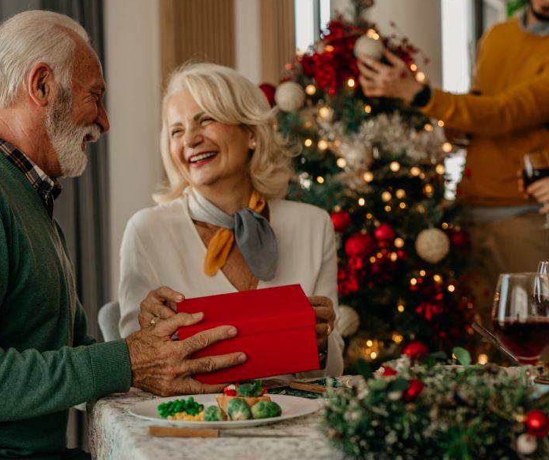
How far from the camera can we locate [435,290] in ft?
11.9

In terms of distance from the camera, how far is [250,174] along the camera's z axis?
232 centimetres

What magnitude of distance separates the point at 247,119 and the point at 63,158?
0.61 meters

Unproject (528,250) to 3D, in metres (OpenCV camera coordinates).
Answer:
(1.05, 0.08, 3.67)

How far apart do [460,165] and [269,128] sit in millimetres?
1756

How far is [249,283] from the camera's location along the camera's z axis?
209 cm

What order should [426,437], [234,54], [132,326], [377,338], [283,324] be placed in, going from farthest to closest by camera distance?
[234,54] → [377,338] → [132,326] → [283,324] → [426,437]

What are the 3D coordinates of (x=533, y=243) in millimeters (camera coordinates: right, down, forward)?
(1076, 55, 3673)

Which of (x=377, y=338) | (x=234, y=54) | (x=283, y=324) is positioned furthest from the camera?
(x=234, y=54)

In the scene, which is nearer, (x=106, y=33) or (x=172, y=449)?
(x=172, y=449)

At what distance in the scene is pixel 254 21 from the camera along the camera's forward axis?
15.6ft

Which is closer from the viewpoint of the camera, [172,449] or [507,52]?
[172,449]

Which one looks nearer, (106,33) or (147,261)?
(147,261)

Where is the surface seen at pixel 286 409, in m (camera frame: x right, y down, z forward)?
(0.02, 0.26, 1.29)

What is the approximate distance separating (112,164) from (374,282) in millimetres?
1451

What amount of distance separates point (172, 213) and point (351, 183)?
4.85 ft

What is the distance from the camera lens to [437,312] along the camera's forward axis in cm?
359

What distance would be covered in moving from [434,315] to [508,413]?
106 inches

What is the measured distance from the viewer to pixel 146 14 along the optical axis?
432 cm

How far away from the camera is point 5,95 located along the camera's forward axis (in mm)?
1711

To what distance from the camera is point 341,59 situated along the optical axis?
11.9 ft

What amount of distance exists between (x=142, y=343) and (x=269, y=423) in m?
0.34

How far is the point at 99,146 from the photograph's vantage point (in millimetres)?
4093
